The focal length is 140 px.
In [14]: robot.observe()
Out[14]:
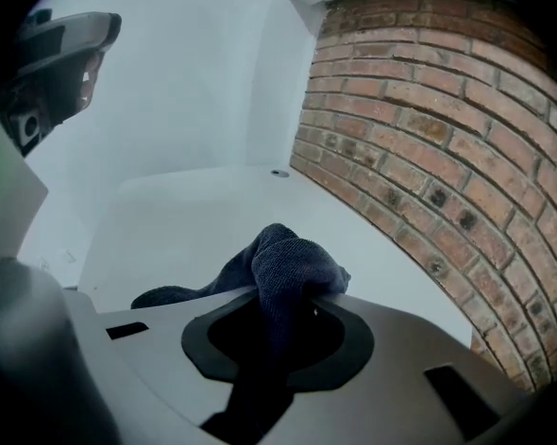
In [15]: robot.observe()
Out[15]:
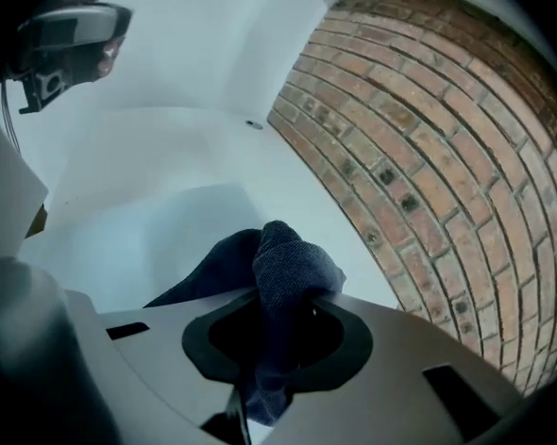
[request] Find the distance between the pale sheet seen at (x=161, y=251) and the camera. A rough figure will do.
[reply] roughly 15 centimeters
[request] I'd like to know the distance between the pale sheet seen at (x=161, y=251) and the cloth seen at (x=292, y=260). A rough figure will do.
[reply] roughly 16 centimeters
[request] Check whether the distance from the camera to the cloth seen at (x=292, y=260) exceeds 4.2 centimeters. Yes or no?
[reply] yes
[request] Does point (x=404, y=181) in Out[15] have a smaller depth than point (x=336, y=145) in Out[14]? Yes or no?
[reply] yes
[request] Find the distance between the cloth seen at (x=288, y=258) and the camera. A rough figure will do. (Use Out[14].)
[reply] roughly 9 centimeters
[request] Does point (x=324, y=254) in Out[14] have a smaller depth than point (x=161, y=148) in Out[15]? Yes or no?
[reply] yes
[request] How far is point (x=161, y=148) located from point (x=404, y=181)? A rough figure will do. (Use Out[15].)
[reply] roughly 51 centimeters
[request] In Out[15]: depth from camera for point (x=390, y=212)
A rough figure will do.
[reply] roughly 28 centimeters
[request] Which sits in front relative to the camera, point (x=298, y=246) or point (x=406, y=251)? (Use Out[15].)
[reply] point (x=298, y=246)
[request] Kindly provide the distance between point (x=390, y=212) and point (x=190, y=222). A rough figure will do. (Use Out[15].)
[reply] roughly 39 centimeters
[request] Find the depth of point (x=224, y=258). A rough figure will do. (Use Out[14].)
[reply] roughly 20 centimeters
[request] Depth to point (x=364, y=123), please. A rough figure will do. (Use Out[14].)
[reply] roughly 29 centimeters
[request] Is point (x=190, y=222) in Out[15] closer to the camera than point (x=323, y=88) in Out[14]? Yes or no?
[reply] yes
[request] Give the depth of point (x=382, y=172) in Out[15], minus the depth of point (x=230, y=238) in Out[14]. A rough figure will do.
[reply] 4 centimeters
